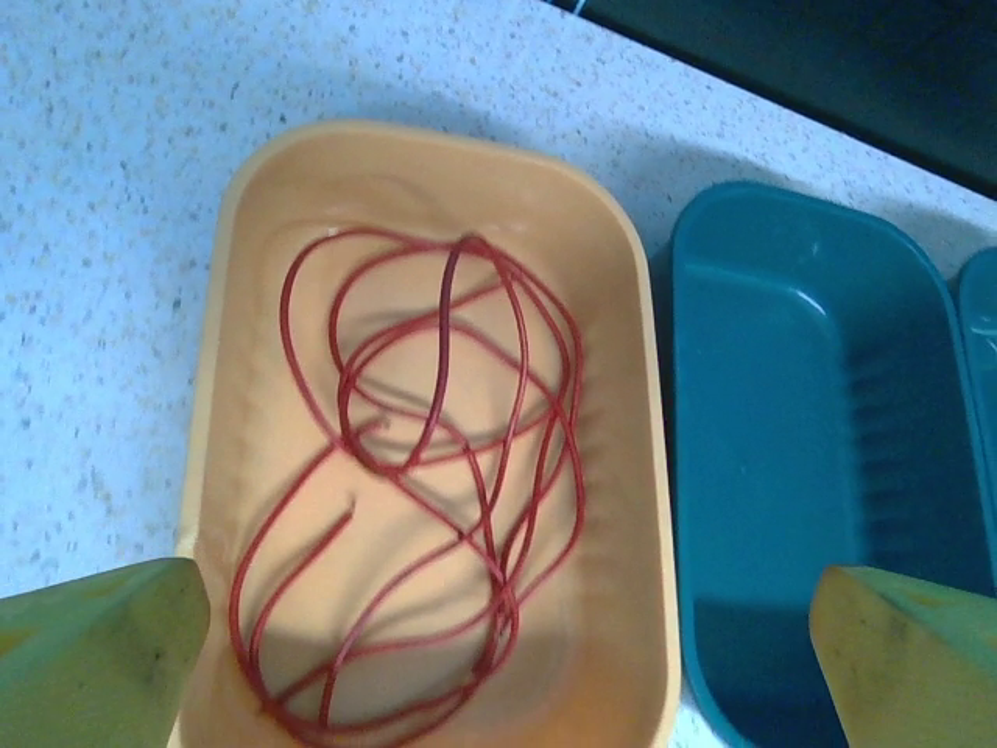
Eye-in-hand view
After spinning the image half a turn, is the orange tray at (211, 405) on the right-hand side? yes
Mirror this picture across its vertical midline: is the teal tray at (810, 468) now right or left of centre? left
